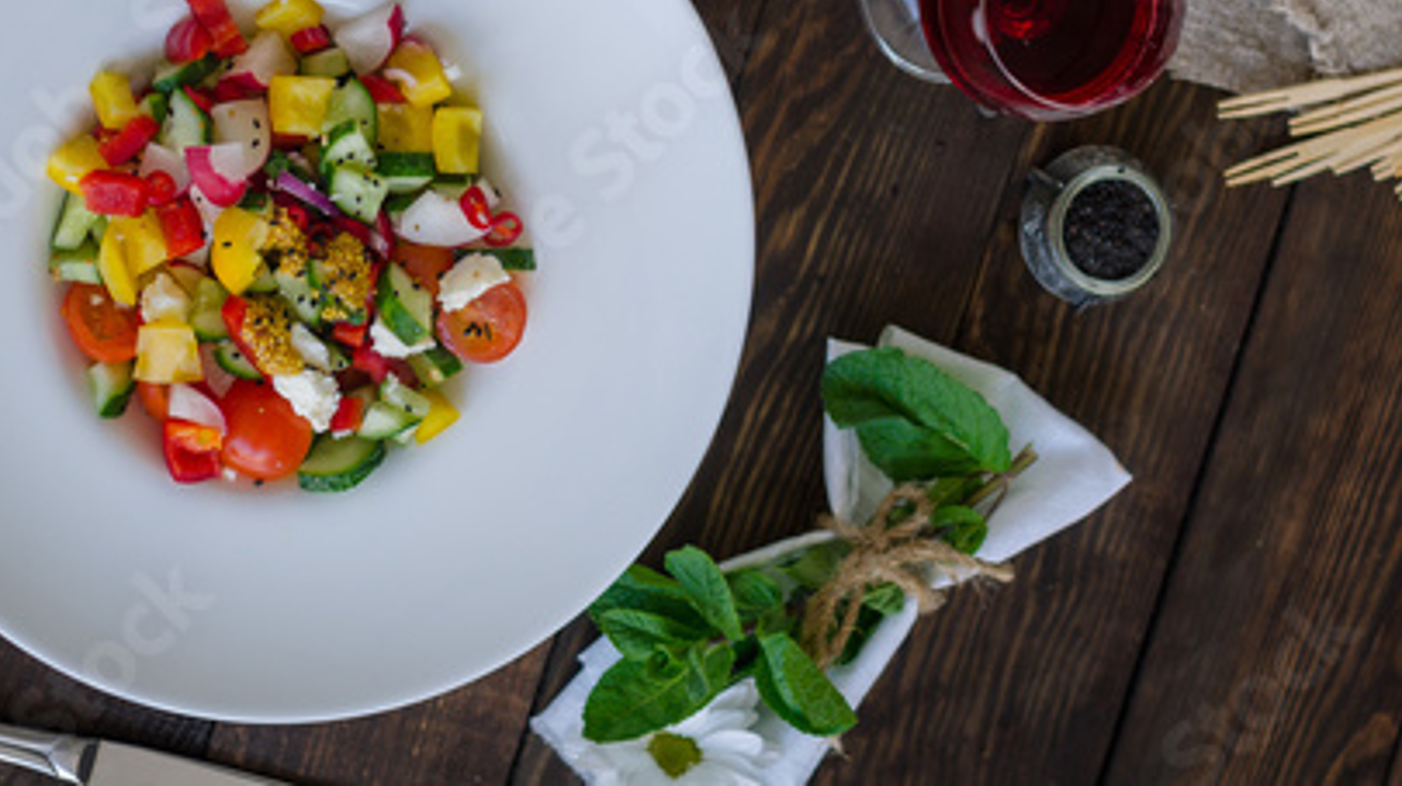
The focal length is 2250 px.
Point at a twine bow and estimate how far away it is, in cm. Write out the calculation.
Pixel: (884, 566)
Edge pixels: (801, 631), (929, 534)
Apparent size = √((929 − 801)² + (631 − 534)²) = 161 px
Actual size ≈ 4.8 cm
Depth = focal length × actual size ÷ apparent size = 2250 × 4.8 ÷ 161 = 67.1 cm
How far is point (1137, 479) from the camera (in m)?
0.733
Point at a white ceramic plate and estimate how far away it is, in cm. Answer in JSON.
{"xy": [8, 354], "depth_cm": 63.8}
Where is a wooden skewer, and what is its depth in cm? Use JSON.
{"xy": [1317, 150], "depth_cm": 69.7}
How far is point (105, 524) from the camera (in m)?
0.641
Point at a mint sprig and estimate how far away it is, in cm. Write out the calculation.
Pixel: (770, 600)
Edge pixels: (590, 739), (981, 399)
Apparent size = √((981 − 590)² + (739 − 399)²) = 518 px
Actual size ≈ 15.4 cm
Depth = focal length × actual size ÷ apparent size = 2250 × 15.4 ÷ 518 = 66.9 cm
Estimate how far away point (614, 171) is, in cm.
65.2
